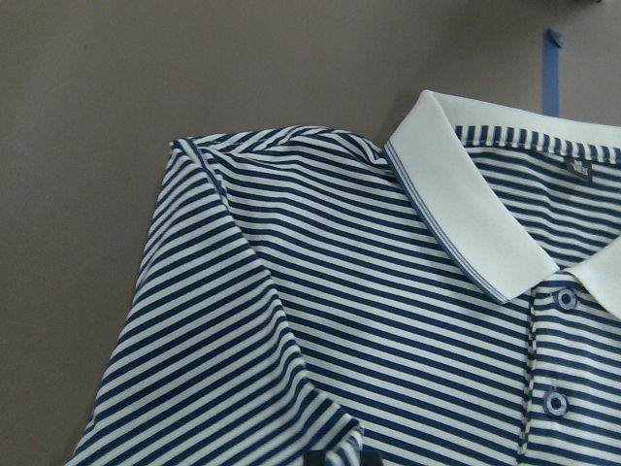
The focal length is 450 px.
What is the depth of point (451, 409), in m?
0.202
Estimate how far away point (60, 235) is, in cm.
22.8
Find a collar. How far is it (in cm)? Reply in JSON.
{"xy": [475, 228], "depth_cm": 22.6}
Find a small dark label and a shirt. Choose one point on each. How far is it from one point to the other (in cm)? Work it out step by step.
Small dark label: pixel (578, 167), depth ≈ 23.9 cm
Shirt: pixel (406, 300), depth ≈ 21.9 cm
Gap in the image plane ≈ 11.8 cm
Depth gap = 23.9 - 21.9 = 2.0 cm
Straight-line distance = sqrt(gap in the image plane^2 + depth gap^2) = sqrt(11.8^2 + 2.0^2) = 12.0 cm
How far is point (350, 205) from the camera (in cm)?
23.6
